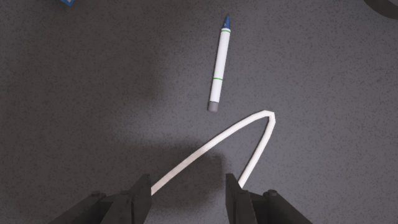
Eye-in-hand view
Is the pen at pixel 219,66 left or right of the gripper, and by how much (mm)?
The side offset from the fingertips to the pen at pixel 219,66 works out to 24 millimetres right.
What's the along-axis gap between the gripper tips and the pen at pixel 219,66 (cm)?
Along where the gripper points, the separation between its tips and the pen at pixel 219,66 is 5.1 centimetres.
